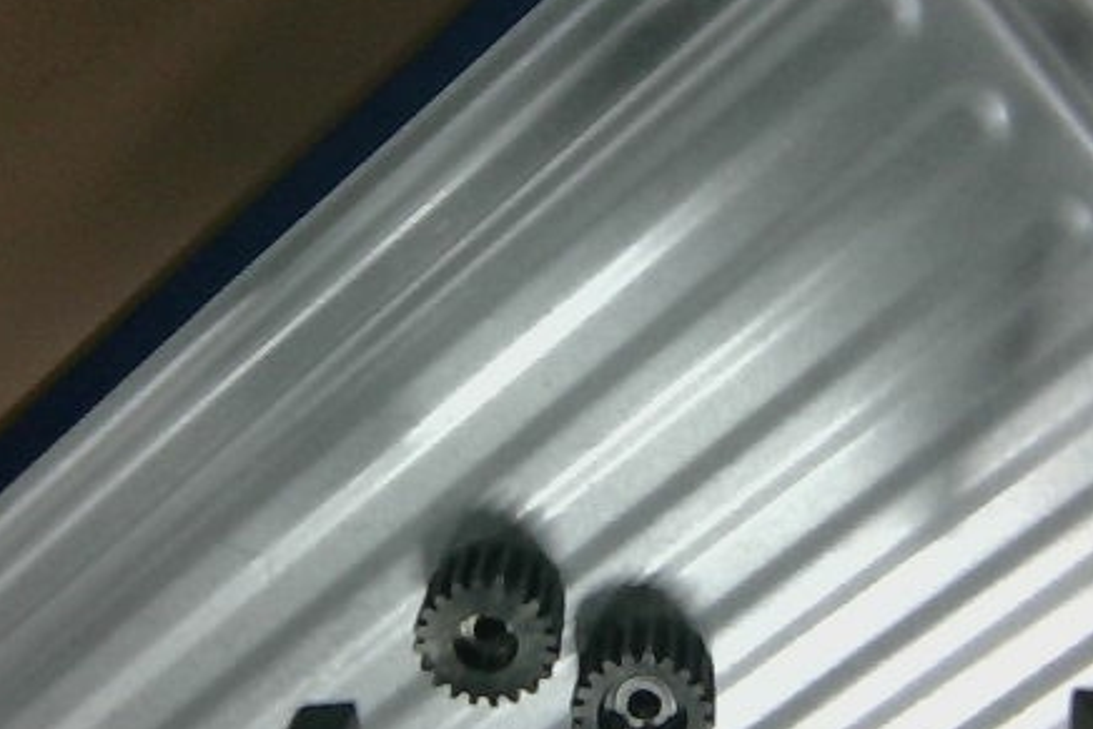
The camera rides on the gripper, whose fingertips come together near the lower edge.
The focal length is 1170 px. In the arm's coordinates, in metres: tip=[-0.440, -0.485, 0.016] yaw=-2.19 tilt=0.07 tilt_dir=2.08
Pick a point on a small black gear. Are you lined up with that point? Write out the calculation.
Small black gear: at (492, 615)
Going straight down, the gripper lands at: (704, 687)
Error right in the picture ≈ -0.031 m
Error up in the picture ≈ 0.011 m
Picture right, in the arm's axes = (cos(yaw), sin(yaw)) = (cos(-2.19), sin(-2.19)) = (-0.580, -0.814)
Picture up, in the arm's axes = (-sin(yaw), cos(yaw)) = (0.814, -0.580)
Move = error right * picture right + error up * picture up = -0.031 * (-0.580, -0.814) + 0.011 * (0.814, -0.580) = (0.027, 0.019) m
Goal = tip + move = (-0.440, -0.485) + (0.027, 0.019) = (-0.413, -0.466) m
Distance to move = sqrt(0.027^2 + 0.019^2) = 0.033 m
Lined up (within 0.02 m)? 0.033 >= 0.02, so no
